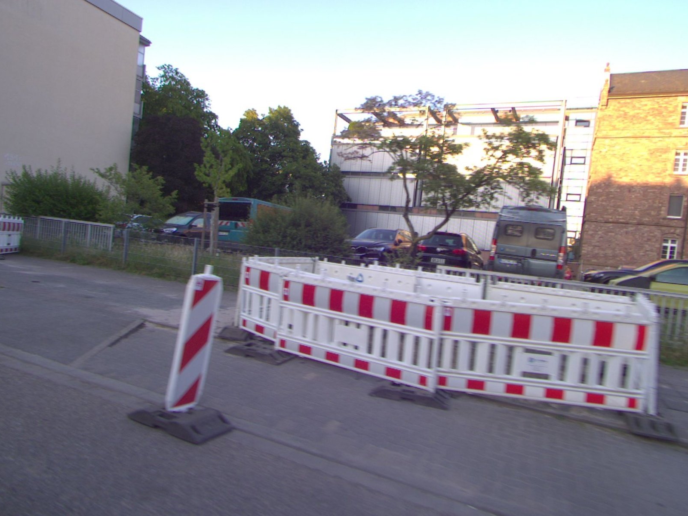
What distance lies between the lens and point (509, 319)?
4.25 m

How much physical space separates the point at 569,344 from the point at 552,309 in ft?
7.95

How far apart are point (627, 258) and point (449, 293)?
39.5 m

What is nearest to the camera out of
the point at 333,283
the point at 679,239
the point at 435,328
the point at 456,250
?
the point at 435,328

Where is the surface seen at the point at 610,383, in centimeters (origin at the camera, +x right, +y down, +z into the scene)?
(384, 173, 588)

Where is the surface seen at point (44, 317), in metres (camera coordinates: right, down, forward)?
(-4.40, 0.86, 6.47)

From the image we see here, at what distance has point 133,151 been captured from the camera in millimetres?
32473

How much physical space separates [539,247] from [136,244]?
12.1 m

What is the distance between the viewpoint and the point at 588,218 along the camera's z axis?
39.6 meters

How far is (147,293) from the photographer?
30.5 feet

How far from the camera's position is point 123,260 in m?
12.5

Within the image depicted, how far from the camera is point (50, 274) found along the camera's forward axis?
10842 mm

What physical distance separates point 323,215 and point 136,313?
6.05 meters

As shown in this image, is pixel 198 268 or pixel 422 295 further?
pixel 198 268

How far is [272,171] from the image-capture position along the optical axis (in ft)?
147

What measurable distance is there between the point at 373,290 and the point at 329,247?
170 inches

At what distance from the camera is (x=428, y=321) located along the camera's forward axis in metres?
4.35

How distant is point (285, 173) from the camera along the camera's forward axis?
42.8 meters

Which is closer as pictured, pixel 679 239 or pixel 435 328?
pixel 435 328

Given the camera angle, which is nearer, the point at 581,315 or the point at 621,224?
the point at 581,315

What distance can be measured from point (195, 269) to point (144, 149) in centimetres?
3232

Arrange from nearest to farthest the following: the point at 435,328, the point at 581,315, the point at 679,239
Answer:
the point at 435,328 < the point at 581,315 < the point at 679,239

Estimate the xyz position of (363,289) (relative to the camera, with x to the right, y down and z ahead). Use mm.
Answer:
(351, 542, 7547)
